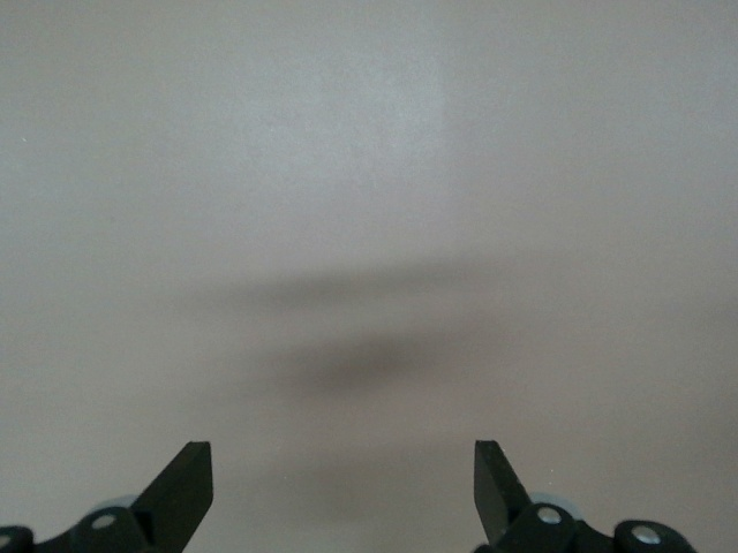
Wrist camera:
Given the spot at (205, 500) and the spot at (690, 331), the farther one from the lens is the spot at (690, 331).
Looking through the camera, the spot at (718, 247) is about 17.5 inches away.
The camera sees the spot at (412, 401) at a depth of 18.2 inches.
